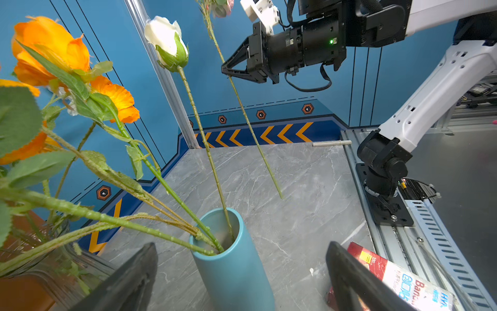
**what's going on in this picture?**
A wrist camera looks across a grey tabletop at a light blue vase with flower stems in it, while another robot arm's gripper hovers above near a flower.

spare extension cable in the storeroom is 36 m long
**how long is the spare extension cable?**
36 m

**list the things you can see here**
vase, flowers, robot arms, gripper, table, red and white package

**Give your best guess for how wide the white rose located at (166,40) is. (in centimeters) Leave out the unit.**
3.9

